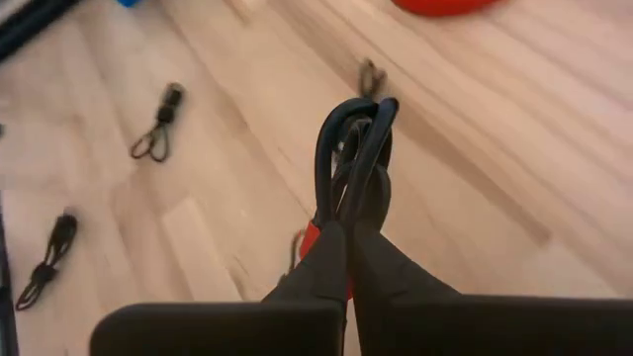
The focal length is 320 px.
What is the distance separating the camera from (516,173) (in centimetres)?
25.7

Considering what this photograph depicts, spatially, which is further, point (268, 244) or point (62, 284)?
point (62, 284)

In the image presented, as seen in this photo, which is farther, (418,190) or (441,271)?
(418,190)

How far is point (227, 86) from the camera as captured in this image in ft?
1.264

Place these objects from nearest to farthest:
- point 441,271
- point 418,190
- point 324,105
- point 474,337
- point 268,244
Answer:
point 474,337
point 441,271
point 418,190
point 268,244
point 324,105

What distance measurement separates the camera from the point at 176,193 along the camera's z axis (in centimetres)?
35.1

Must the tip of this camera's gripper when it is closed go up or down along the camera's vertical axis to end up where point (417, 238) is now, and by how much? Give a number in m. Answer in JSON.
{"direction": "down", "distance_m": 0.029}

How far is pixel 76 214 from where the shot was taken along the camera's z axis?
385 mm

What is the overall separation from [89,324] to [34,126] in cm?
33.6

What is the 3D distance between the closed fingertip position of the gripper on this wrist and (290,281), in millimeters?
47

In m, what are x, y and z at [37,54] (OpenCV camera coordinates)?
(-0.479, -0.218, 0.549)

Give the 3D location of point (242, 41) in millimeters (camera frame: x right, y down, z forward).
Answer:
(-91, -178, 407)

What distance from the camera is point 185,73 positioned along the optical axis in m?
0.417

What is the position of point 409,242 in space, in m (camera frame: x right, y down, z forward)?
(0.078, 0.051, 0.262)

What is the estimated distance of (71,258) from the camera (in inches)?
14.27

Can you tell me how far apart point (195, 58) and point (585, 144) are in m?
0.429

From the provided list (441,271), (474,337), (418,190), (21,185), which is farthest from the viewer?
(21,185)

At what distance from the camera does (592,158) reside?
0.244 metres

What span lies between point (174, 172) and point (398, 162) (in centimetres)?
24.5

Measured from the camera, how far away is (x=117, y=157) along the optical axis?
399 millimetres

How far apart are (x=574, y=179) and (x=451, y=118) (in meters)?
0.104

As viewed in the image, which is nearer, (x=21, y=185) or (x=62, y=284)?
(x=62, y=284)

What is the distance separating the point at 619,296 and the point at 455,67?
219 mm

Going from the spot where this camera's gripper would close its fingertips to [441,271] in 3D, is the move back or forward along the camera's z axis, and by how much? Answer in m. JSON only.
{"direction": "forward", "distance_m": 0.138}

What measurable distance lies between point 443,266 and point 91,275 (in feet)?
1.177

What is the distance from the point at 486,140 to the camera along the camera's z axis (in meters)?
0.273

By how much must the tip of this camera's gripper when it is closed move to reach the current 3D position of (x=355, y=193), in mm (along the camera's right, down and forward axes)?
(4, -14, 3)
